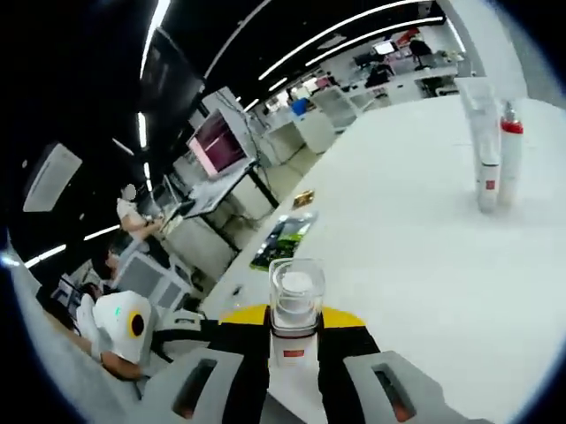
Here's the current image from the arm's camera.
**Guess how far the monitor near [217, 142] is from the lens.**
About 62.7 centimetres.

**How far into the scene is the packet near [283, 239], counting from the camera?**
Roughly 39.8 centimetres from the viewpoint.

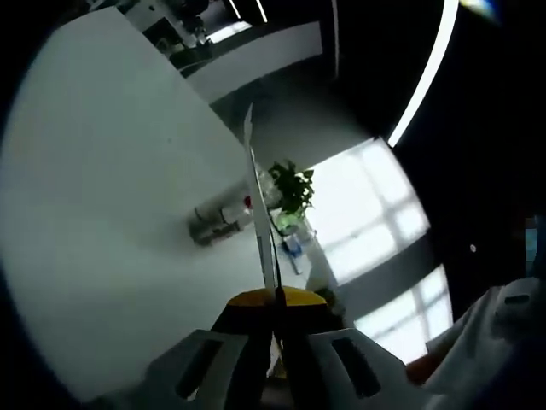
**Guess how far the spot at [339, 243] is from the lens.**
About 240.1 centimetres.

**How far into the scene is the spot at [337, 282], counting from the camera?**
Roughly 230.8 centimetres from the viewpoint.

